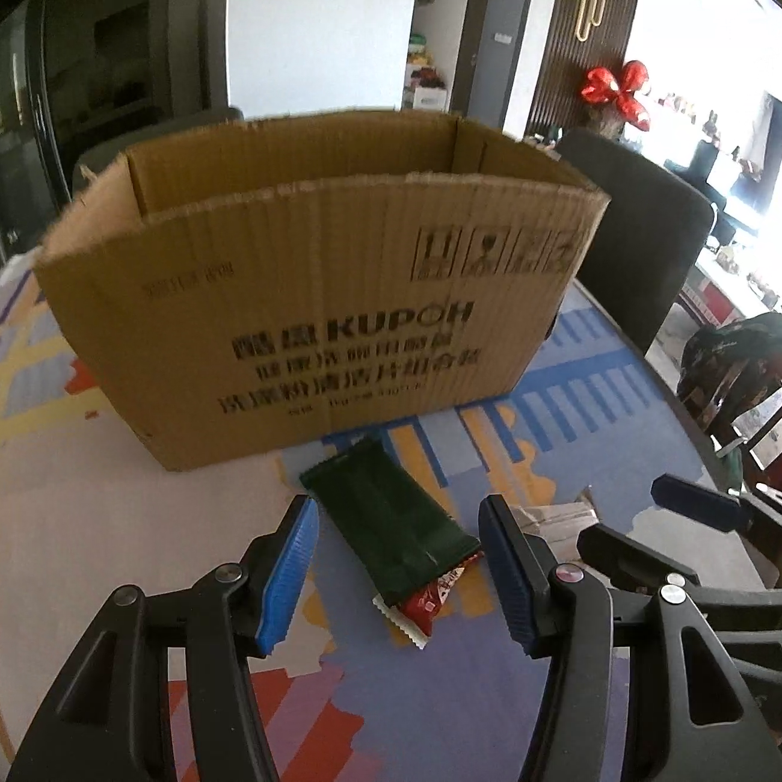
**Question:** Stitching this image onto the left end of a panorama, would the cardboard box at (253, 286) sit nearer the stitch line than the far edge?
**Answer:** no

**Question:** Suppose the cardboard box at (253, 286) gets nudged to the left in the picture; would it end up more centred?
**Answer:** no

